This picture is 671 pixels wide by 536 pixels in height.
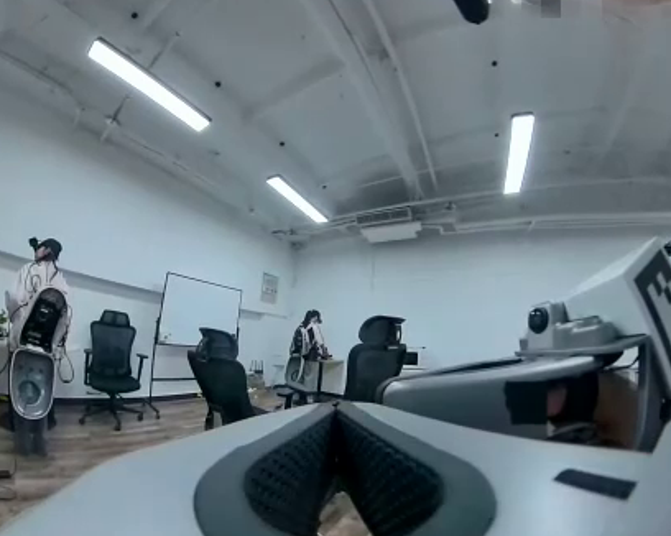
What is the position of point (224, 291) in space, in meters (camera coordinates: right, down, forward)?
(-1.569, 0.322, 3.318)

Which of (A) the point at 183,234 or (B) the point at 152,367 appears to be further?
(A) the point at 183,234

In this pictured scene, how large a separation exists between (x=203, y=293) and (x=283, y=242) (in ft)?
7.269

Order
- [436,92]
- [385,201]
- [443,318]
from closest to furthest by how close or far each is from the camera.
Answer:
[436,92] → [443,318] → [385,201]

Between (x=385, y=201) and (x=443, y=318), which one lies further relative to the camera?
(x=385, y=201)

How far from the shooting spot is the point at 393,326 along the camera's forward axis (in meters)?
1.222

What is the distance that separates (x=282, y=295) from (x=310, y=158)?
103.14 inches

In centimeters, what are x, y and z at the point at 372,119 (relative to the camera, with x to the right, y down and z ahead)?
(38.5, -156.8, 241.1)

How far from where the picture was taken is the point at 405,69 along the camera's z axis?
2.042m

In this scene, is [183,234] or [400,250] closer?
[183,234]

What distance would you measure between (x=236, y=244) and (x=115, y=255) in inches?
73.05

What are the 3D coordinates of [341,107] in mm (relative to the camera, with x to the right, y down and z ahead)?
(63, -1736, 2459)

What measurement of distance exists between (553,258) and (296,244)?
468.9 cm

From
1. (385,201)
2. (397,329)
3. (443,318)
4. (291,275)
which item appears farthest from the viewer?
(291,275)

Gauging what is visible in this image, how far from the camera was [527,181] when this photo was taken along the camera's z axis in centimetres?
326.2

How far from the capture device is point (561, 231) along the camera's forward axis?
3.107m

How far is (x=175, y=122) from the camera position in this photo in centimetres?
236.7

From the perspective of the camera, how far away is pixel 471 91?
2.152 m

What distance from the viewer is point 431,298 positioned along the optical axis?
376.6cm

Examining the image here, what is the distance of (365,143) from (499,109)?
5.324ft

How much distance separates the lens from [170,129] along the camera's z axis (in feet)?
8.057

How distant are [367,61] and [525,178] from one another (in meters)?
2.996

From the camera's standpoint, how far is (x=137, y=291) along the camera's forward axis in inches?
99.29
